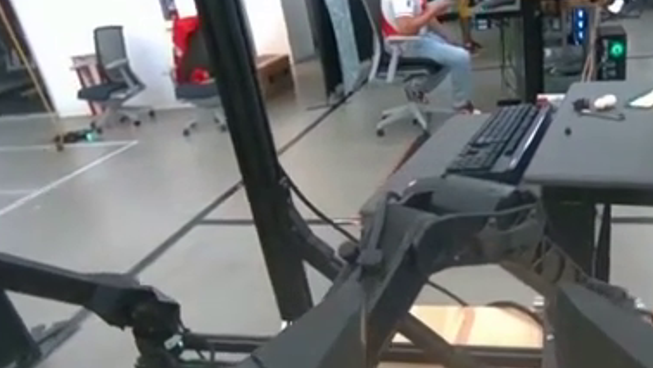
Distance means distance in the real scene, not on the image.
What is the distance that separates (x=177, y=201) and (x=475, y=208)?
3613 millimetres

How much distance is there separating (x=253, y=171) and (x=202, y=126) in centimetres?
492.1

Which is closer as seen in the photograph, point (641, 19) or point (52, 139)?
point (641, 19)

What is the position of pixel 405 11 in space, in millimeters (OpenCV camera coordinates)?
(537, -1156, 3766)

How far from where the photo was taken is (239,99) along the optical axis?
0.61m

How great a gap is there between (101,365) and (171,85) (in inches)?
142.10

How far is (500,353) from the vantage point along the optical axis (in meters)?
0.71

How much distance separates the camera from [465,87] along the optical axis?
401.3 centimetres

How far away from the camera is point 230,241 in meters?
3.14

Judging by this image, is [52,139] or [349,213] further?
[52,139]

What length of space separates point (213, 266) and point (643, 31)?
4.30 meters

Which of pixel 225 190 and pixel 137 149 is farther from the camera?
pixel 137 149

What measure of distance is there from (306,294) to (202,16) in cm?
33.6

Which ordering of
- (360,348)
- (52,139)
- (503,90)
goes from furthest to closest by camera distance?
1. (52,139)
2. (503,90)
3. (360,348)

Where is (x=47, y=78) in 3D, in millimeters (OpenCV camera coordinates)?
(-2466, -937, 5471)

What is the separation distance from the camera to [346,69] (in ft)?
16.93

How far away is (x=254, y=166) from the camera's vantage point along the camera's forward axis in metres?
0.64

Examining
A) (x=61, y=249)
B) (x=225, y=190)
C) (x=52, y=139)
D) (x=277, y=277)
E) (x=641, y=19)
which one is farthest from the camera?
(x=52, y=139)

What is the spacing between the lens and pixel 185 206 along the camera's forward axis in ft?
12.27

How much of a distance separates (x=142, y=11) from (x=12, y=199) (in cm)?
202.8

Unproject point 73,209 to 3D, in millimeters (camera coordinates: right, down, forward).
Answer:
(-1687, 183, 4059)

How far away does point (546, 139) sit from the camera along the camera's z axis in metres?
1.02

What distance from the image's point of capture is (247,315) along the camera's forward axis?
96.14 inches
